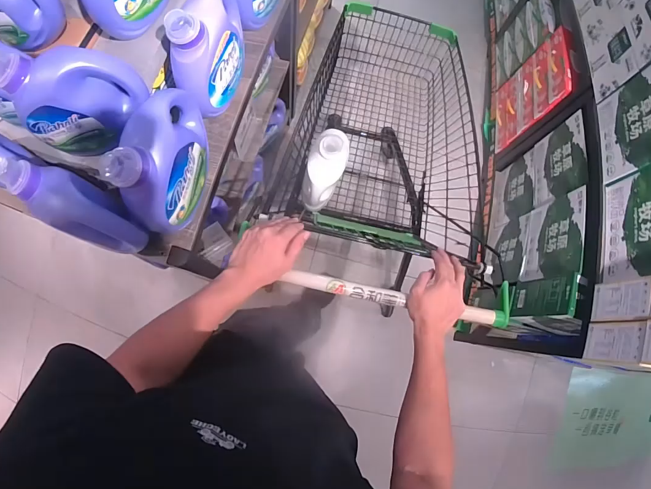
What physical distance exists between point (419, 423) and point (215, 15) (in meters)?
0.721

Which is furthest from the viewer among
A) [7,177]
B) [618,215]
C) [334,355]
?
[334,355]

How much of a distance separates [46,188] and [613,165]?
1251mm

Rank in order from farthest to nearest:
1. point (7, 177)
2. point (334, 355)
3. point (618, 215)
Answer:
point (334, 355) > point (618, 215) > point (7, 177)

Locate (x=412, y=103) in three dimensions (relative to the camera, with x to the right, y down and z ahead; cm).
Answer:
(30.9, -48.0, 121.4)

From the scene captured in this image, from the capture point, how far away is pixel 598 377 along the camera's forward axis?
63.23 inches

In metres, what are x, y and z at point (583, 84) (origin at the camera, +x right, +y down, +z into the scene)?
(0.856, -0.497, 0.933)

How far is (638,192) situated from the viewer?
685 mm

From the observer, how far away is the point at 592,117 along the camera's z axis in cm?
88.3

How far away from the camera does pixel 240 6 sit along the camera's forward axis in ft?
2.161

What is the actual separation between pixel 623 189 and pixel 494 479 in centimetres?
153.4

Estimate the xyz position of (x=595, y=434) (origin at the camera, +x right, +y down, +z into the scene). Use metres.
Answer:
(1.630, 1.119, 1.590)

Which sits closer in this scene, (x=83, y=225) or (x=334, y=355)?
(x=83, y=225)

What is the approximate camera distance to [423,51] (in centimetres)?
111.1

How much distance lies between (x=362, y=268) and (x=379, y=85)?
0.729 m

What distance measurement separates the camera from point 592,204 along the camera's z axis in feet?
2.862

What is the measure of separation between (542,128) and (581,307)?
0.688 meters

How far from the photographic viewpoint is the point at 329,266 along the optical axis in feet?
5.224

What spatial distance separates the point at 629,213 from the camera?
0.712 metres

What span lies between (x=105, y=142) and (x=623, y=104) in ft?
4.053

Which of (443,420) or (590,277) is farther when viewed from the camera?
(590,277)

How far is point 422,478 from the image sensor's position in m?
0.422
